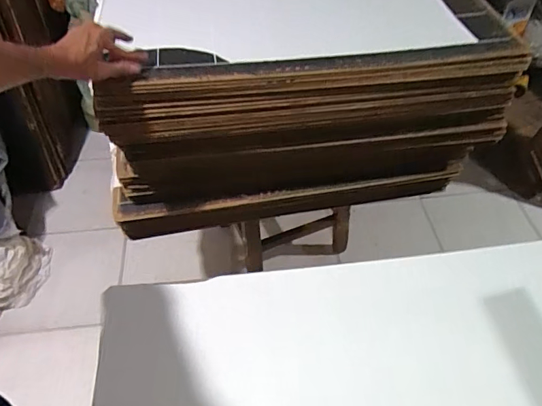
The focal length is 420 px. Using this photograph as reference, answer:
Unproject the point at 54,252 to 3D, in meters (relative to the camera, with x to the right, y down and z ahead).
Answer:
(-0.829, 0.188, 1.615)

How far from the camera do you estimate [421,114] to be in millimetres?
828

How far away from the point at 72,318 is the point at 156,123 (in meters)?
1.013

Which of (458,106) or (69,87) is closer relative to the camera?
(458,106)

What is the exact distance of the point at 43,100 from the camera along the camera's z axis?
168.6 cm

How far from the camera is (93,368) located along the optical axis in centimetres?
136.1

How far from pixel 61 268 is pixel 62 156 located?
19.78 inches

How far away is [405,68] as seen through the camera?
29.58 inches

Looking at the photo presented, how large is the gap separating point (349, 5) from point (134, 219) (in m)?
0.864

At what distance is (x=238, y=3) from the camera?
4.112 ft

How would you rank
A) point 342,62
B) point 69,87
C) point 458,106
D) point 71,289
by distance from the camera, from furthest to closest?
point 69,87, point 71,289, point 458,106, point 342,62

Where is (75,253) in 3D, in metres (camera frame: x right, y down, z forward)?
(-0.748, 0.191, 1.613)

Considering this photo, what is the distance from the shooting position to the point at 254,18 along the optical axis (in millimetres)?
1292

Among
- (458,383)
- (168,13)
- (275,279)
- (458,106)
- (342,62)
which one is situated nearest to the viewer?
(458,383)

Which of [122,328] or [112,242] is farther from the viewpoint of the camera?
[112,242]

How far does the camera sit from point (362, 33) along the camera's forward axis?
1.305 metres

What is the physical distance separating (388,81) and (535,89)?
6.564 ft

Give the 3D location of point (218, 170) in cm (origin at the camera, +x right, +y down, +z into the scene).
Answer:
(-10.5, -6.6, 83.9)

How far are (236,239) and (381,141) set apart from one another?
2.862ft

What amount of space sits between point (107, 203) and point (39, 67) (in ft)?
4.145

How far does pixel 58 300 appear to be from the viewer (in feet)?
4.931

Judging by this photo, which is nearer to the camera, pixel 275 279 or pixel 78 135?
pixel 275 279

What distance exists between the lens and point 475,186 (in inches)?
70.54
